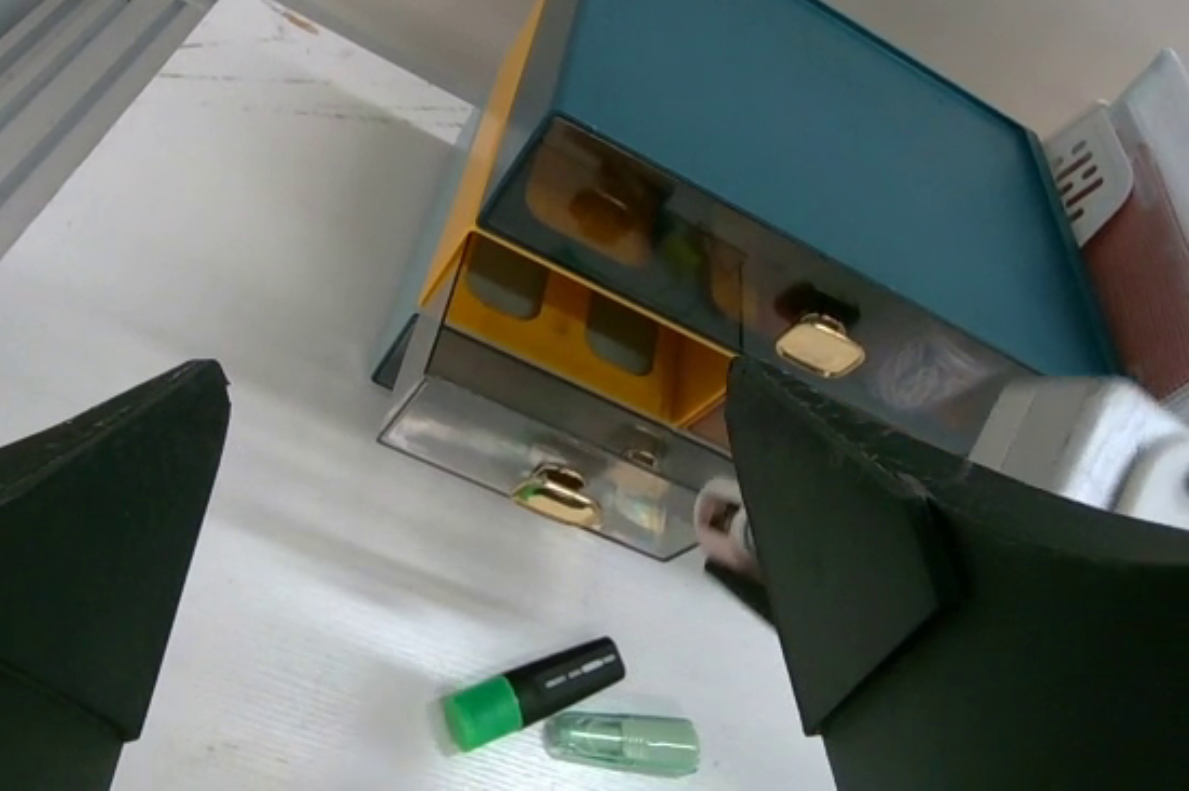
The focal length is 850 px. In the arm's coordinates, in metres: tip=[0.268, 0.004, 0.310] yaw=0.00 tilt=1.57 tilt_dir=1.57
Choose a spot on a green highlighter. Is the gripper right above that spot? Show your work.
Green highlighter: at (500, 705)
Spot straight below the gripper: (192, 719)
Error right in the image ~ 0.140 m
Error up in the image ~ 0.015 m
Image right, in the arm's axes = (cos(yaw), sin(yaw)) = (cos(0.00), sin(0.00)) = (1.000, 0.000)
Image up, in the arm's axes = (-sin(yaw), cos(yaw)) = (0.000, 1.000)
Move = error right * image right + error up * image up = 0.140 * (1.000, 0.000) + 0.015 * (0.000, 1.000) = (0.140, 0.015) m
Goal = tip + move = (0.268, 0.004) + (0.140, 0.015) = (0.408, 0.019) m
Distance to move = sqrt(0.140**2 + 0.015**2) = 0.141 m
Lined up (within 0.02 m)? 0.141 >= 0.02, so no
